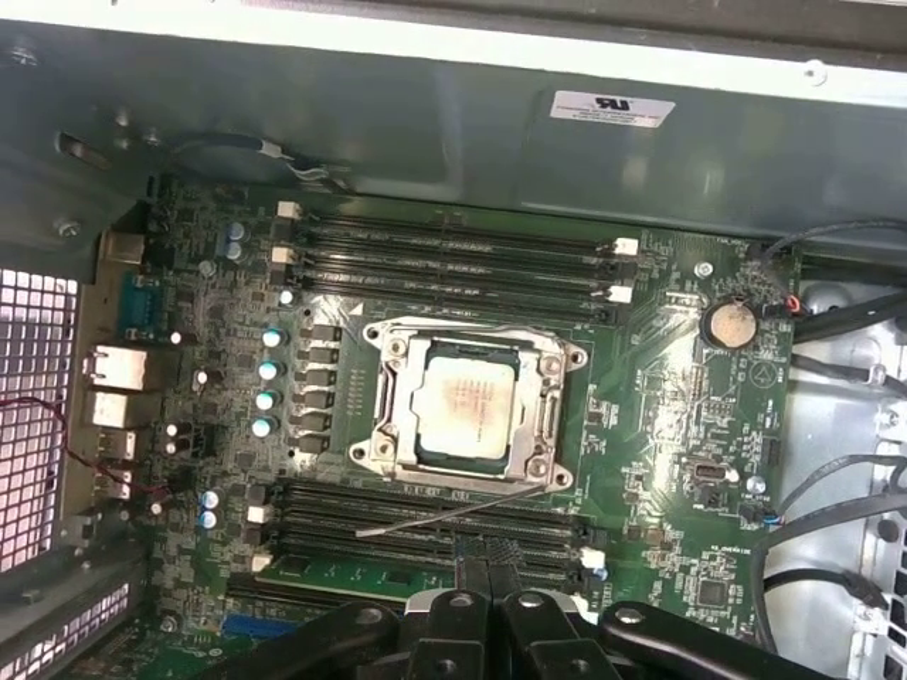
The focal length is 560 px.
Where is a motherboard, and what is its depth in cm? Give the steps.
Pixel: (383, 390)
Endpoints: (99, 426), (776, 476)
Size in the image = sqrt((776 - 99)^2 + (476 - 426)^2) = 679 px
Actual size ≈ 30.4 cm
Depth = focal length * actual size / size in the image = 560 * 30.4 / 679 = 25.1 cm
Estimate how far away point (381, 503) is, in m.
0.261
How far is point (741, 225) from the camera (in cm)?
24.7
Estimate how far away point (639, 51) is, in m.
0.109
